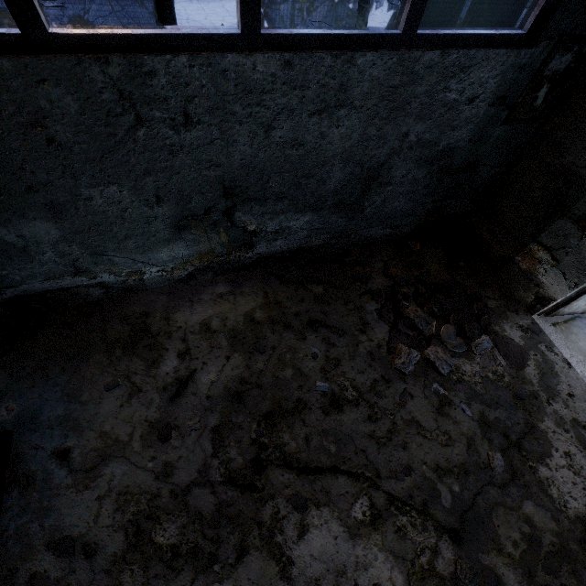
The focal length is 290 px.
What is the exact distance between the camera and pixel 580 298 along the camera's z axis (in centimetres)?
392

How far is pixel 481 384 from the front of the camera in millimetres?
3689

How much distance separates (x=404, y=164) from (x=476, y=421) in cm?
316

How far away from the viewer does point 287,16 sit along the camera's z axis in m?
10.6

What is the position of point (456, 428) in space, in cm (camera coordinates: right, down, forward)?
(188, 156, 338)

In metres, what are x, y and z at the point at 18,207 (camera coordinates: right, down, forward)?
(-2.38, -0.74, 2.54)

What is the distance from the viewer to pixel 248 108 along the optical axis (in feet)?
8.02

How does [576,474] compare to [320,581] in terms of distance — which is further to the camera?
[576,474]

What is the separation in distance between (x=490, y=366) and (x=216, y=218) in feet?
12.8

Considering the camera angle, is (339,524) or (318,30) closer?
(318,30)

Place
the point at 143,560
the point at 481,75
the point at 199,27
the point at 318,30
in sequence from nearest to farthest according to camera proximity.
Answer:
the point at 199,27, the point at 318,30, the point at 143,560, the point at 481,75

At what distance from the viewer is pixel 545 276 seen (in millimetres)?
4039

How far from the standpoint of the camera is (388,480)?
304cm

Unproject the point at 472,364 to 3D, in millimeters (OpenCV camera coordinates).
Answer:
(2333, 937, 3818)

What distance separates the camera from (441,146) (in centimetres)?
345

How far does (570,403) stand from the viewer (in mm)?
3662

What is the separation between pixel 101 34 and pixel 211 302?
2.75 meters

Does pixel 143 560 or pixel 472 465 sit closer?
pixel 143 560

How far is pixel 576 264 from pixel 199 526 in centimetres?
516

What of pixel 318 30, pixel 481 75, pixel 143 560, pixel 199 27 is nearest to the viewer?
pixel 199 27

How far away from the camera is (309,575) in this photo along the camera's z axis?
259cm

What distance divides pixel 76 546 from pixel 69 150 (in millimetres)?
3332

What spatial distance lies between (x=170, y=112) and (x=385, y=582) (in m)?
4.38
